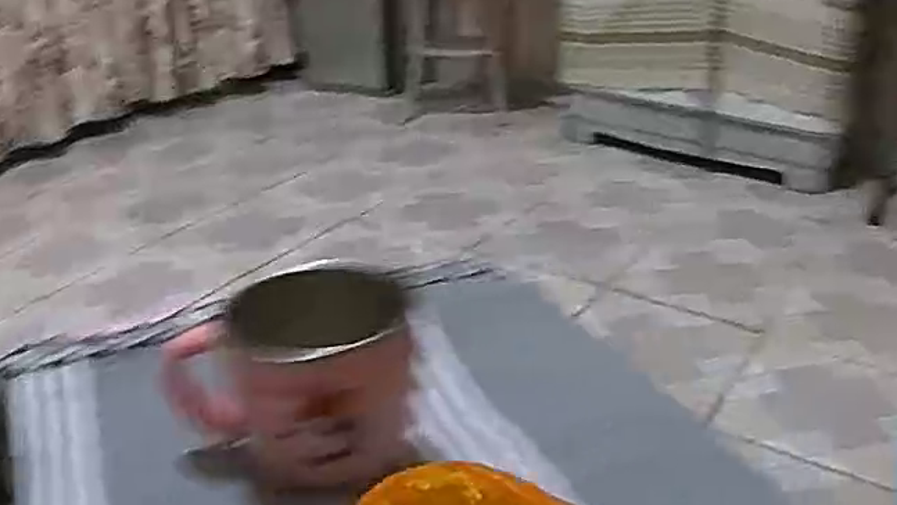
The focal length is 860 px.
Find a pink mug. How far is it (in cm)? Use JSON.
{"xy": [282, 401], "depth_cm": 30.0}
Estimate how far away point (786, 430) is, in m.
1.166
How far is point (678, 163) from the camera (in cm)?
212.9
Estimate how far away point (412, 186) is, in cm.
198.2
